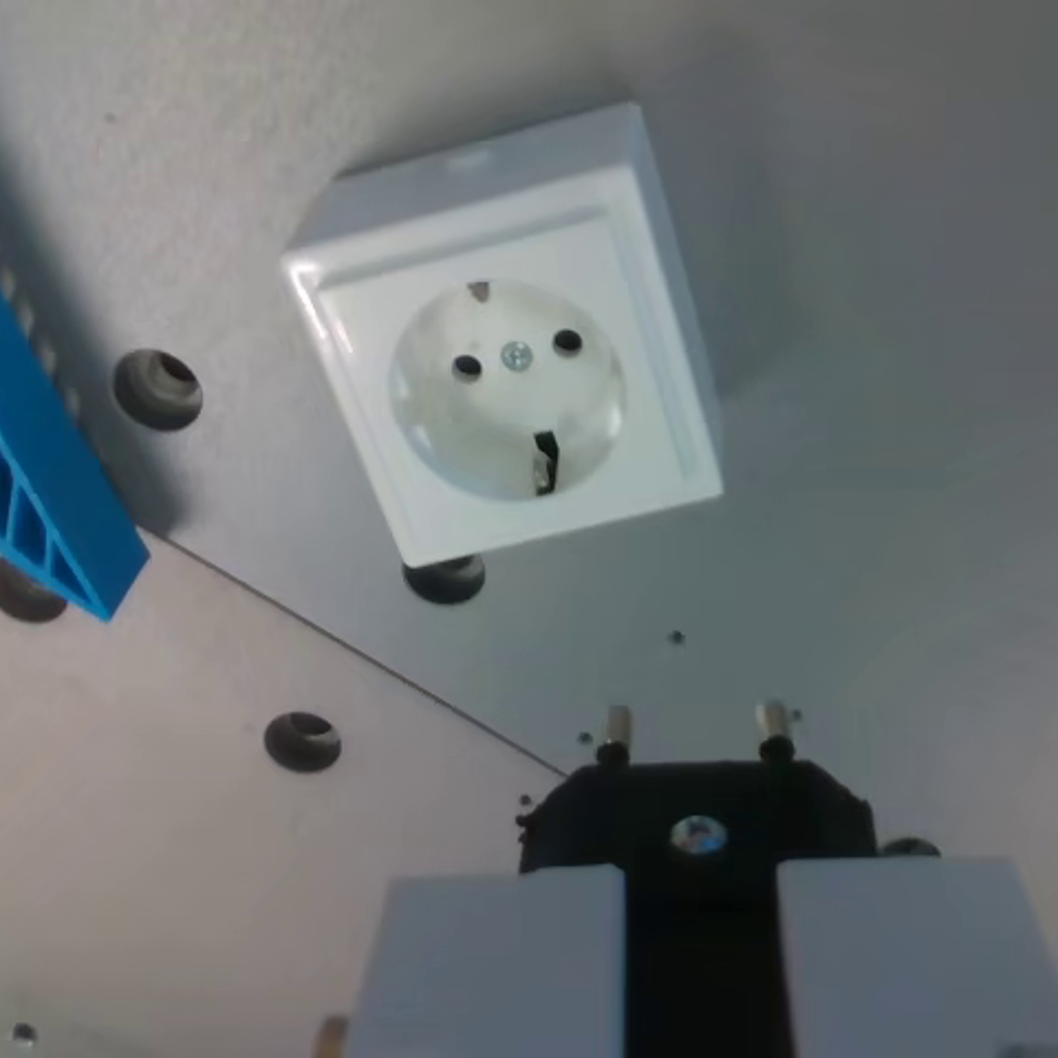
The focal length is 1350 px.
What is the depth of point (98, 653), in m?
0.309
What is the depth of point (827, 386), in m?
0.279
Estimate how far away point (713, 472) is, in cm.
23.6
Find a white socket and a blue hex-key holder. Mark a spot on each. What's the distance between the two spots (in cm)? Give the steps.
White socket: pixel (494, 296), depth ≈ 23.4 cm
Blue hex-key holder: pixel (38, 501), depth ≈ 25.6 cm
Gap across the image ≈ 9.4 cm
Depth gap = 25.6 − 23.4 = 2.2 cm
Straight-line distance = √(gap across the image² + depth gap²) = √(9.4² + 2.2²) = 9.7 cm
